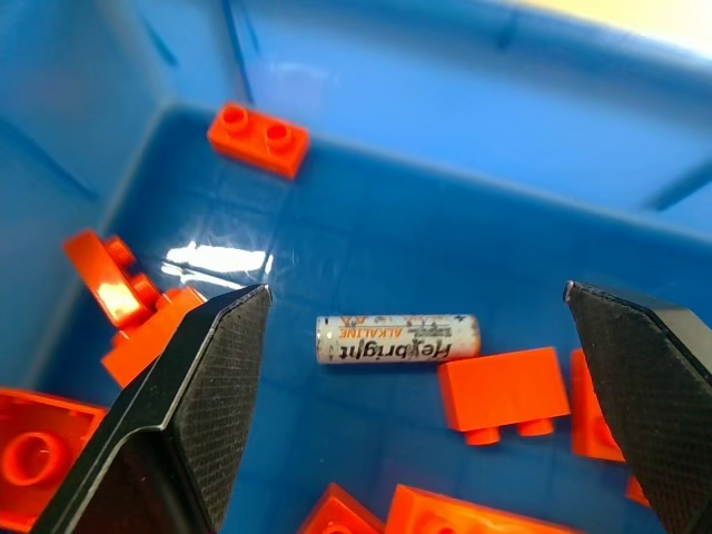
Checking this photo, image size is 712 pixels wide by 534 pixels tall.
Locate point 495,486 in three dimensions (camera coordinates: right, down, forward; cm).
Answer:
(4.3, 6.5, 12.8)

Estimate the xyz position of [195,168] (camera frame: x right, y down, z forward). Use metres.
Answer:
(-0.055, -0.035, 0.156)

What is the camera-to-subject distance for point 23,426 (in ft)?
0.377

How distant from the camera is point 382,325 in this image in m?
0.135

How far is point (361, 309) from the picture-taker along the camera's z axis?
0.467ft

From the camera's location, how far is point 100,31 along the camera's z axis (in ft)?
0.432

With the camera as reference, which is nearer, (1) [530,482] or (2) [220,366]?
(2) [220,366]

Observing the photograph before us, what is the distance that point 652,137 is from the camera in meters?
0.123

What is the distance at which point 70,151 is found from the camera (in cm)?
13.3

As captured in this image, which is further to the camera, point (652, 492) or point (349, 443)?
point (349, 443)

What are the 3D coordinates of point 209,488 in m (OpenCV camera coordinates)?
(-0.021, 0.033, 0.065)

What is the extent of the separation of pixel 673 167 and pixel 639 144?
17 millimetres

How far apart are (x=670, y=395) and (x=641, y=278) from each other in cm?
9.8

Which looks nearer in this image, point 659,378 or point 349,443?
point 659,378

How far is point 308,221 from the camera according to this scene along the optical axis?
151mm

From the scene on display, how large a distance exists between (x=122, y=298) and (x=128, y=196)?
0.042 m

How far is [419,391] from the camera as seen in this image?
0.136m

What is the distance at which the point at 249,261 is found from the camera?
0.482 ft

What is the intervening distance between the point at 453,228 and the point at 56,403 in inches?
5.13

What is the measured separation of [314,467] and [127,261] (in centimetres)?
8.7

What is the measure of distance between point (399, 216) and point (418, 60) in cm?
5.2
